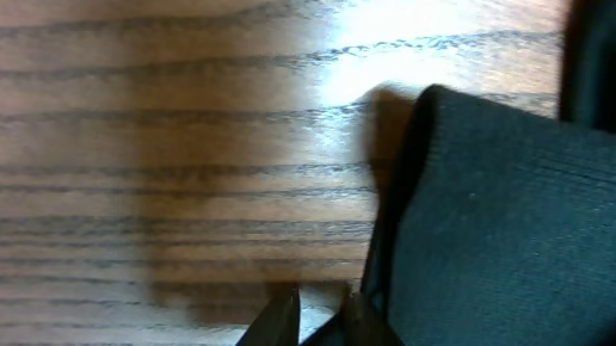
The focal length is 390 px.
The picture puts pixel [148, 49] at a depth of 0.080 m.
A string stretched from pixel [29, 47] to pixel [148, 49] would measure 0.022 m.
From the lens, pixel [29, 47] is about 0.077 m away.
